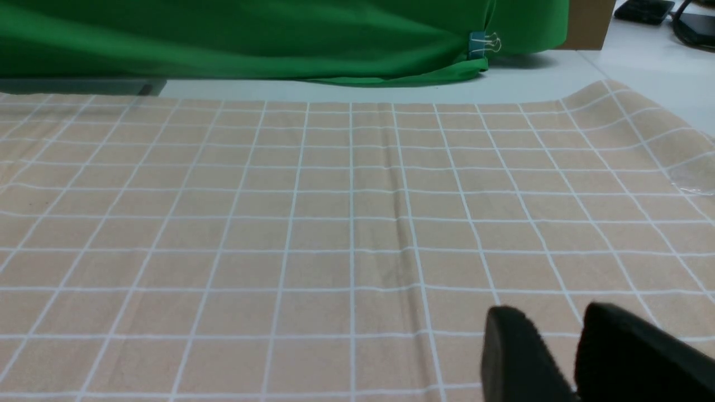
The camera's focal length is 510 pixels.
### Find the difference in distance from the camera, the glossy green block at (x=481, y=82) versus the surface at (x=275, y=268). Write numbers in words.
glossy green block not visible

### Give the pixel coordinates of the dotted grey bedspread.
no dotted grey bedspread visible

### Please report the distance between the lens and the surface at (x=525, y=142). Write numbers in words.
forty-seven centimetres

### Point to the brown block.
(x=586, y=24)

